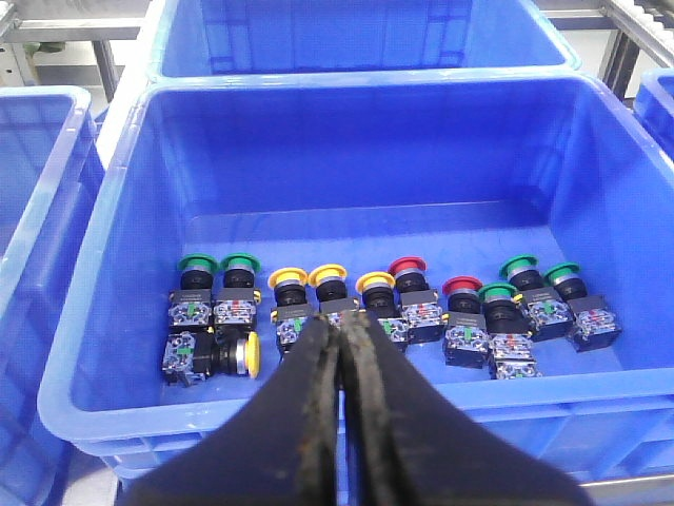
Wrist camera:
Query: From this vantage point, how far off is the spot at pixel [511, 266]? I need it in cm.
Result: 50.0 cm
Query: Please report the distance between the lens and the spot at pixel [637, 185]. I need it in cm.
Result: 42.3 cm
Query: The spot at pixel [1, 44]: how much farther than the spot at pixel [164, 224]? I need it in cm.
Result: 55.1 cm
Query: What's the z-distance of the spot at pixel [310, 467] from the camera? I need it in cm.
Result: 6.2 cm
Query: Range to the spot at pixel [207, 225]? I need it in cm.
Result: 56.3 cm
Query: For this image, is the spot at pixel [1, 225] less than 120 cm away from the camera? Answer yes or no.
Result: yes
